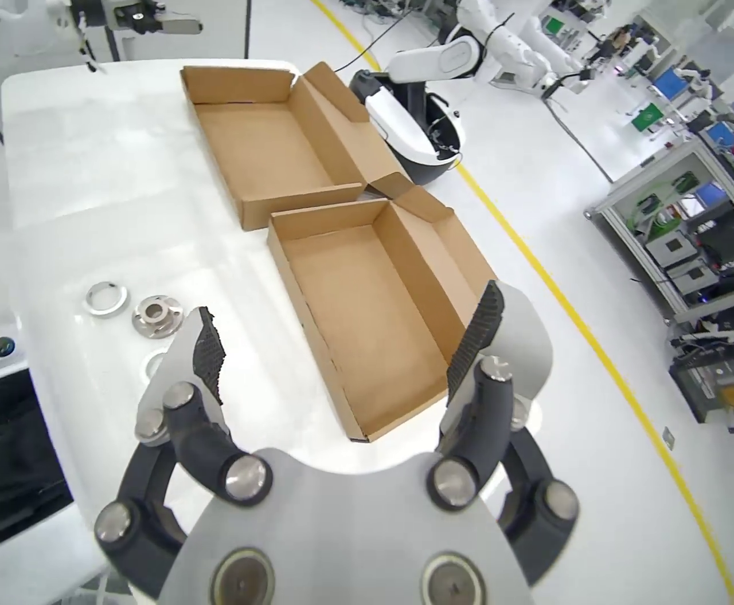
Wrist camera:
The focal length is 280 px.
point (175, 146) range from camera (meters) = 0.465
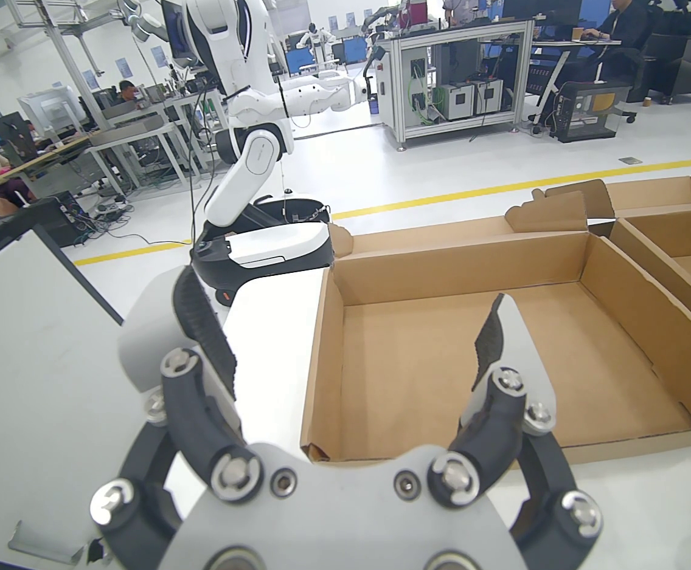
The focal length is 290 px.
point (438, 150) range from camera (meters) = 2.729
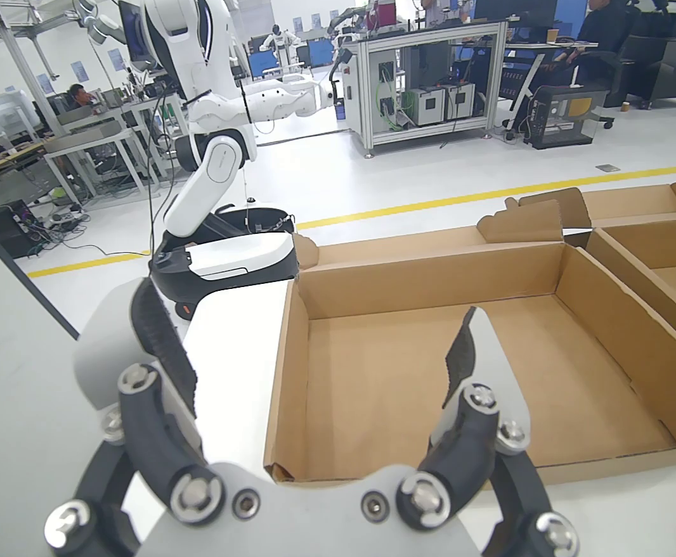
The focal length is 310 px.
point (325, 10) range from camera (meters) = 4.407
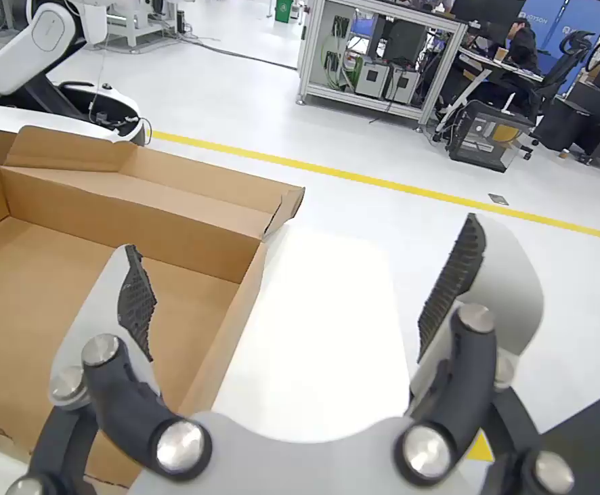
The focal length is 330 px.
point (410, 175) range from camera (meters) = 2.317
